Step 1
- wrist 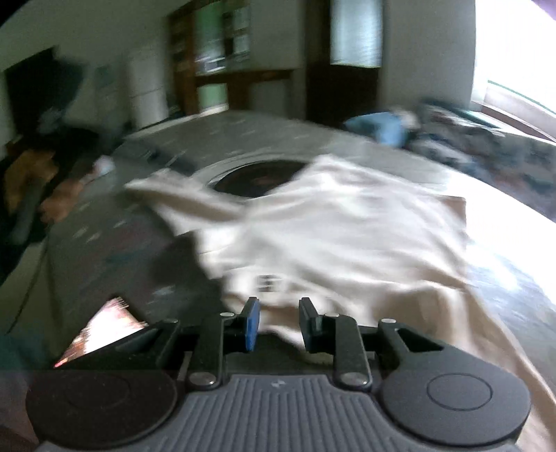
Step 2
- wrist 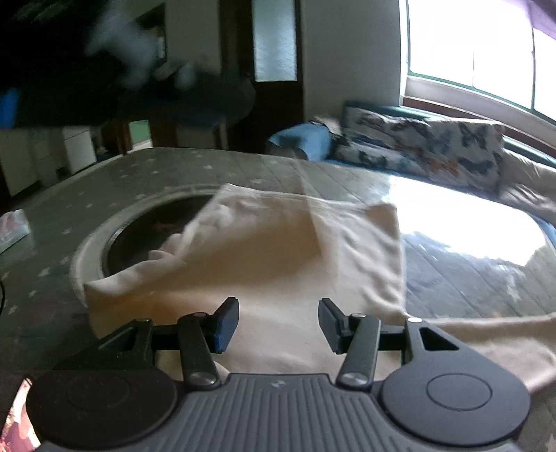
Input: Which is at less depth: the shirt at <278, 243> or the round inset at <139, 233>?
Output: The shirt
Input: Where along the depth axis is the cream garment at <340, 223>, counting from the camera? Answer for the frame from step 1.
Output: Approximately 30.9 centimeters
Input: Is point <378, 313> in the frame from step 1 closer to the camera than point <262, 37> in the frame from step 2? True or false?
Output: True
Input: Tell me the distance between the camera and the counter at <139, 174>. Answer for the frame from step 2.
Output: Approximately 57.3 centimeters
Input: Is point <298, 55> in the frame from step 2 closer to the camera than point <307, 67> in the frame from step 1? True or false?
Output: True
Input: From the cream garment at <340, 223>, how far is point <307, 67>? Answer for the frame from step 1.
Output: Approximately 255.6 centimeters
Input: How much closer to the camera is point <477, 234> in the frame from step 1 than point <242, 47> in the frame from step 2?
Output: 179.9 centimeters
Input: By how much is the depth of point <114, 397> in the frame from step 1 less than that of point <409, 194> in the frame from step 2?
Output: 37.9 centimeters
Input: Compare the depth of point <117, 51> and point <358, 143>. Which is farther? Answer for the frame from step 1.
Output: Point <117, 51>
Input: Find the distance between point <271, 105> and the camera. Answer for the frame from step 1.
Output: Approximately 269.3 centimeters
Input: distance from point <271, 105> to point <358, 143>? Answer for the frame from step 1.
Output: Approximately 252.0 centimeters
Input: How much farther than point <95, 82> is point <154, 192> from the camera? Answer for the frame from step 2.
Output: Approximately 38.4 centimeters
